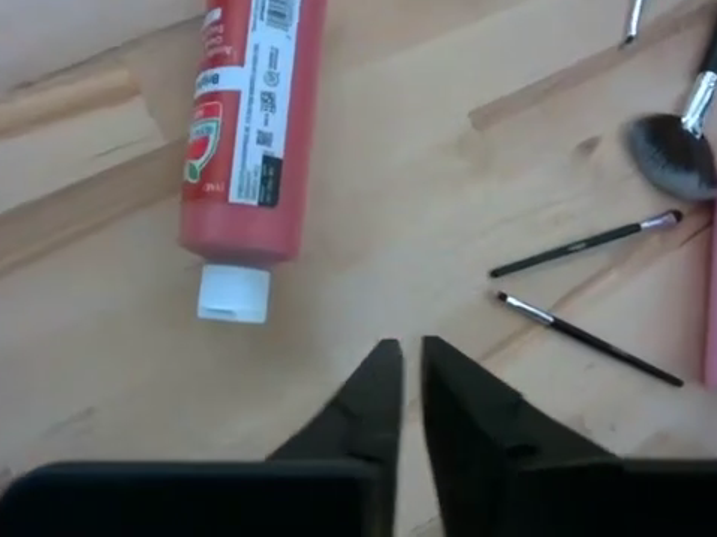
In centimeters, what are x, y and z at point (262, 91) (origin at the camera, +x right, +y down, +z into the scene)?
(-3.7, -6.8, 18.8)

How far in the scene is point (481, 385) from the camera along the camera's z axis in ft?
0.263

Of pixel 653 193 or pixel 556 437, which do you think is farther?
pixel 653 193

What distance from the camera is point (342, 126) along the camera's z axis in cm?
24.6

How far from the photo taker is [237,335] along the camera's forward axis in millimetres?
227

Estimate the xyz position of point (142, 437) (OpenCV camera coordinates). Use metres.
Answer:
(-0.096, 0.075, 0.214)

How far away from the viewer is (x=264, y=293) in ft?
0.680

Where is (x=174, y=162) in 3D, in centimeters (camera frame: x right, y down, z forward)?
(-8.5, -4.9, 22.4)

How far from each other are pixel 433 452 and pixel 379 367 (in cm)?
2.0

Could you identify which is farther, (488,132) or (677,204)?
(677,204)

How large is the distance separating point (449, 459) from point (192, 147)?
0.515ft

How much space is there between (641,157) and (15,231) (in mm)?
334

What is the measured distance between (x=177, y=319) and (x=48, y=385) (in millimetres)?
58

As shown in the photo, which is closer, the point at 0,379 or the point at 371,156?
the point at 0,379

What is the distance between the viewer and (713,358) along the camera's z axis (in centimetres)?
28.7

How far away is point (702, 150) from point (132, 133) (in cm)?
32.7

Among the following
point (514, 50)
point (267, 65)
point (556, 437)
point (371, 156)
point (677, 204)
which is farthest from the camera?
point (677, 204)

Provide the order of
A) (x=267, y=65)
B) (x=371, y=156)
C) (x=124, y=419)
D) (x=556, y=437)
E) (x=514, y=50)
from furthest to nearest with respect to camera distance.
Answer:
(x=514, y=50) → (x=371, y=156) → (x=124, y=419) → (x=267, y=65) → (x=556, y=437)

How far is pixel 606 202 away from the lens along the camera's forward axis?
0.289 metres

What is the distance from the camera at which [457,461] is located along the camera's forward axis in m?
0.075

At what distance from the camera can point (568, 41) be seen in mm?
288

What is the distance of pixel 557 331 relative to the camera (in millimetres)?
274

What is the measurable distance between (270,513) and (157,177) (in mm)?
212
